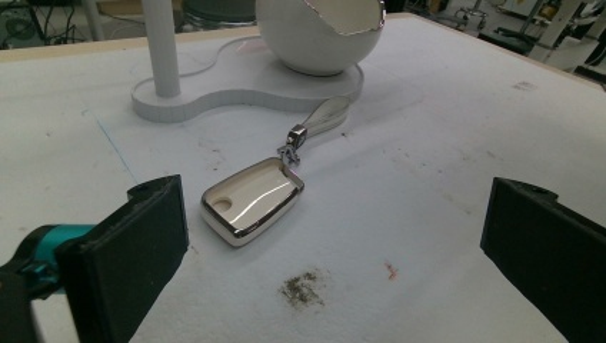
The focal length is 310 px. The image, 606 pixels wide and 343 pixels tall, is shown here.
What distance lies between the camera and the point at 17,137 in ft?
0.73

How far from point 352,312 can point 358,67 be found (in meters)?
0.29

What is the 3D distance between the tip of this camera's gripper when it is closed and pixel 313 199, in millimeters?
107

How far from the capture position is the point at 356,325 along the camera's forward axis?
0.520 ft

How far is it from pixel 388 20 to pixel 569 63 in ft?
6.31

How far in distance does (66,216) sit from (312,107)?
211 millimetres

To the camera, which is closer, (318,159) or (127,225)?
(127,225)

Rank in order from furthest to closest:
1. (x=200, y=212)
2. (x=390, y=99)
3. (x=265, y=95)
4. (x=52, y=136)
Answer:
(x=390, y=99) > (x=265, y=95) > (x=52, y=136) > (x=200, y=212)

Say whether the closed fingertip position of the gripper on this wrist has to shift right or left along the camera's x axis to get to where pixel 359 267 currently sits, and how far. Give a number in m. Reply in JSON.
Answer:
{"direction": "right", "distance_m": 0.024}

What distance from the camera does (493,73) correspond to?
0.48 metres

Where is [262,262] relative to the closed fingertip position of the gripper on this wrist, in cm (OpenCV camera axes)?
(-3.3, 4.4, 6.4)

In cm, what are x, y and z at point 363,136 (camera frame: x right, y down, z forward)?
(5.6, -3.3, 29.0)

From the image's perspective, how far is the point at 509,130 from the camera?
0.34m

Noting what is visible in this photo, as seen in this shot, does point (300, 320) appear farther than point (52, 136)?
No

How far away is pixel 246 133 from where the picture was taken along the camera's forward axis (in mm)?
265

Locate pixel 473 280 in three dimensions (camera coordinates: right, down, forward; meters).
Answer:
(0.104, 0.067, 0.188)

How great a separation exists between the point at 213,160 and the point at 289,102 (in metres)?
0.10

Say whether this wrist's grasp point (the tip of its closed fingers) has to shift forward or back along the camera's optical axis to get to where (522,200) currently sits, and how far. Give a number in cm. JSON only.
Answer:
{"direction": "back", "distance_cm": 4.1}

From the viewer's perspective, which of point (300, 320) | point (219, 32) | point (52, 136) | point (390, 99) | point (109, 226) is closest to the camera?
point (109, 226)

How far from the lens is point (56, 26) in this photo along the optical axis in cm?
185.5

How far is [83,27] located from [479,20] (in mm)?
3776

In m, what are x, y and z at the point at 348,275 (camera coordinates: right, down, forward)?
(0.026, 0.060, 0.179)

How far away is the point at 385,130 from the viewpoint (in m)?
0.30

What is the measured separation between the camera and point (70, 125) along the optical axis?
9.52 inches

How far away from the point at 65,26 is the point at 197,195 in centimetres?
231.0

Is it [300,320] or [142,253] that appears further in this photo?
[300,320]

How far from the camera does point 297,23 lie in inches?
11.15
